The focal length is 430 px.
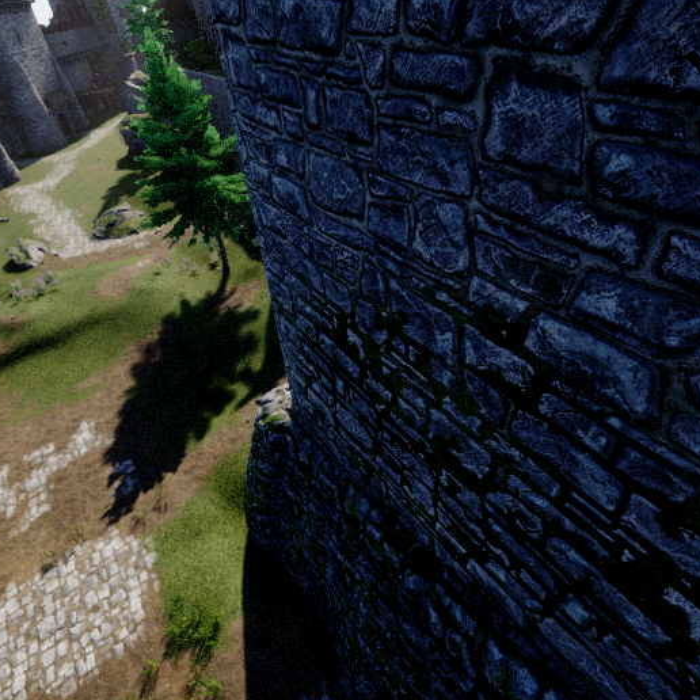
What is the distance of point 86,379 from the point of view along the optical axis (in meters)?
19.0

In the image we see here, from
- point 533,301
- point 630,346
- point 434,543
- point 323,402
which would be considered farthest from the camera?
point 323,402

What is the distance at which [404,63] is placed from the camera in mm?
2777

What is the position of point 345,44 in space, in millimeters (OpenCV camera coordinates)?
(-40, -2254, 3111)

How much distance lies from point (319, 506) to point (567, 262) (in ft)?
23.9

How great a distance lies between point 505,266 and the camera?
2900mm

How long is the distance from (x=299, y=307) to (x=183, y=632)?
31.1 ft

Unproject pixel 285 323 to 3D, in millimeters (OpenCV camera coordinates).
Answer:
(-1039, -430, 6846)

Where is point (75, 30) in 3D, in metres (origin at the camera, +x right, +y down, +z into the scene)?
(-38.99, -45.32, 57.66)

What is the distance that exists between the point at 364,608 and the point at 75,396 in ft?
52.6

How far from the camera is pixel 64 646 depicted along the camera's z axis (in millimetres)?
10608

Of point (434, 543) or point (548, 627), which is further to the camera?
point (434, 543)

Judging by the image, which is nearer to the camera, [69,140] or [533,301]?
[533,301]

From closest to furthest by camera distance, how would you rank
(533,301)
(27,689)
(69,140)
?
(533,301) < (27,689) < (69,140)

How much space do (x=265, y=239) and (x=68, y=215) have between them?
120 feet

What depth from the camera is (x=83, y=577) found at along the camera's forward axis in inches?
466

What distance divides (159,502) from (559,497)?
13.2 metres

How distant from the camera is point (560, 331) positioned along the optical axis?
2794 mm

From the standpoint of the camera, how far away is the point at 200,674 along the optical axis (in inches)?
372

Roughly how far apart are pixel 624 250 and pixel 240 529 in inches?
519

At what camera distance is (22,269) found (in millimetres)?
27234

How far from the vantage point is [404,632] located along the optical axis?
693 centimetres

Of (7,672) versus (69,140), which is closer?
(7,672)
